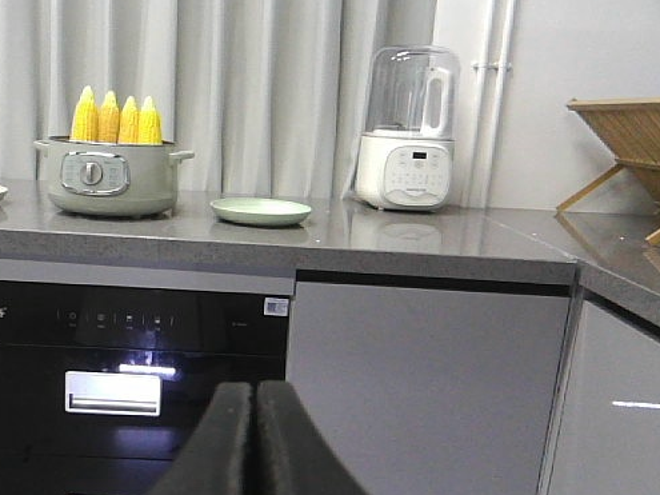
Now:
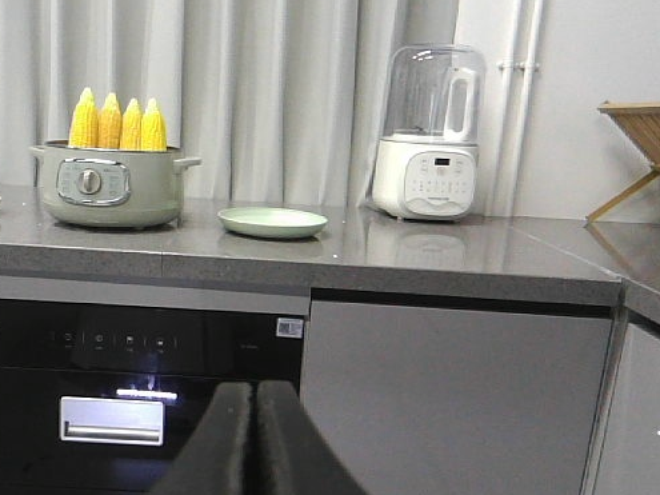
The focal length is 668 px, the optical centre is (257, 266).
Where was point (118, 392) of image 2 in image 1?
[119, 367]
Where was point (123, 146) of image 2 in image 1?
[121, 140]
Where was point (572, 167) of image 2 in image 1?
[543, 161]
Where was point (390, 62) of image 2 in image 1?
[371, 61]
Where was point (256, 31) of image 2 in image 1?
[246, 32]
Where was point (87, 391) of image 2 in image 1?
[90, 366]
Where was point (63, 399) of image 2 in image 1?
[68, 374]
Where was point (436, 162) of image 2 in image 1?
[414, 155]
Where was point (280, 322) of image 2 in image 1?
[268, 301]
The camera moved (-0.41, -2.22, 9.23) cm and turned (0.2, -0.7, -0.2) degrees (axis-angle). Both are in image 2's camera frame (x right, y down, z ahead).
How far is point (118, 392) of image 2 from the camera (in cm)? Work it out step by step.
Same point in image 1: (119, 367)
Lens distortion: small
Without the rotation = (119, 367) rotated by (-0.2, 0.7, 0.2) degrees = (127, 369)
Shift in y = 369 − 392 = -23 px
Pixels from centre = 369 − 266 = 103 px
Depth = (focal length × move down − pixels from centre × move ahead) ÷ shift = (668 × (-2.22) − 103 × 9.23) ÷ (-23) = (-1482.96 − 950.69) ÷ (-23) = -2433.65 ÷ (-23) = 105.8 cm
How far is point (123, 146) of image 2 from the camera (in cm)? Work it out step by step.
Same point in image 1: (121, 140)
Lens distortion: small
Without the rotation = (121, 140) rotated by (-0.2, 0.7, 0.2) degrees = (130, 142)
Shift in x = 130 − 123 = 7 px, too small to triangulate
Depth ≈ 123.2 cm
